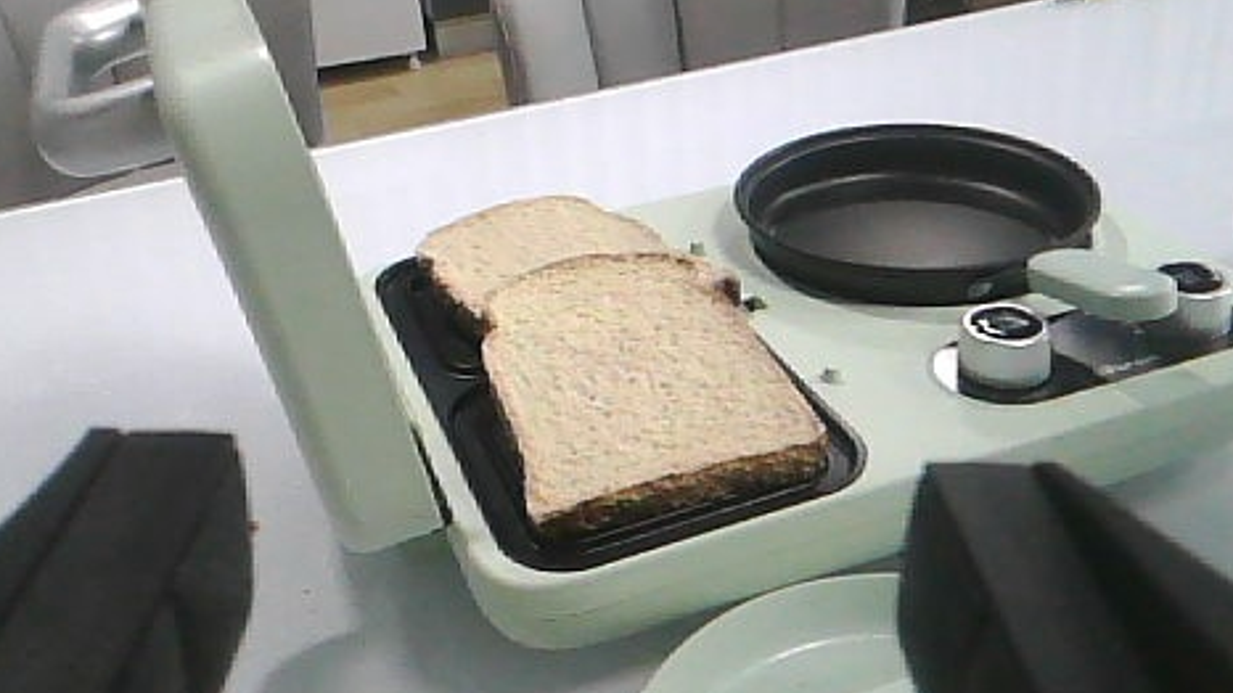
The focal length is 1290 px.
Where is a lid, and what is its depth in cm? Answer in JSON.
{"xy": [226, 115], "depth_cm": 32.7}
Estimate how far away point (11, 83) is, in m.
1.587
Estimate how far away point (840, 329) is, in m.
0.539
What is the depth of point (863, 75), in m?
0.989
